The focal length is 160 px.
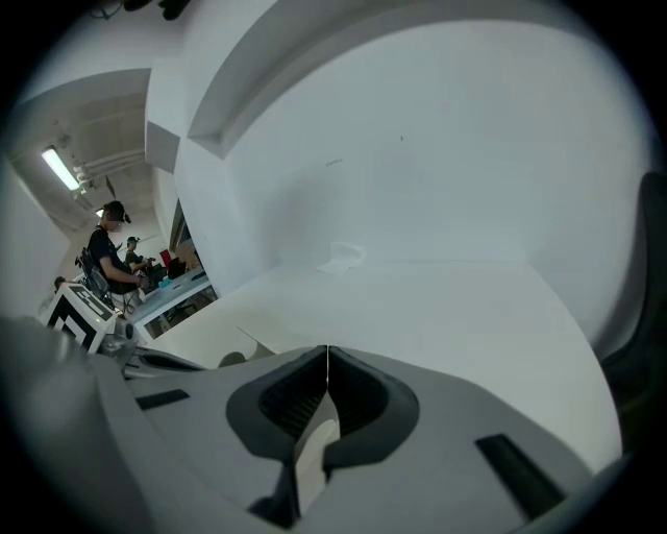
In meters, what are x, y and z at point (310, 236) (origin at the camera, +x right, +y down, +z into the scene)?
(-0.078, -0.103, 0.517)

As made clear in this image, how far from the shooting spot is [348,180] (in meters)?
0.370

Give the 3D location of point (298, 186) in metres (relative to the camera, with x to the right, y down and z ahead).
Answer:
(-0.108, -0.252, 0.454)

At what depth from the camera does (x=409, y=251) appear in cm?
36.7

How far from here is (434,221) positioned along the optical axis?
30.7 centimetres

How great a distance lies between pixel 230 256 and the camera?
2.249ft

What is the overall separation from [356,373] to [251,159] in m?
0.722

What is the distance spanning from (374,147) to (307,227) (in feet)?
1.002

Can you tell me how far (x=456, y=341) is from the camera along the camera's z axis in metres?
0.154

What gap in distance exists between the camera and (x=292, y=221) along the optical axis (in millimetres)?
531

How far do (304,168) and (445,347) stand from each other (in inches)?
20.29

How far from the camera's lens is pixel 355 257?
0.452 meters

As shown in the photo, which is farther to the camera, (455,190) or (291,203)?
(291,203)

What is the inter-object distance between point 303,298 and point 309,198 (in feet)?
0.985

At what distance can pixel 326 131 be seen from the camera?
33.5cm

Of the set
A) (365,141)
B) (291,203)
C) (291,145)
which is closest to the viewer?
(365,141)

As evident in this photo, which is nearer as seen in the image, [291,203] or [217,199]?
[291,203]

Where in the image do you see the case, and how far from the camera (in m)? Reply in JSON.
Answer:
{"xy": [248, 345], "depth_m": 0.239}
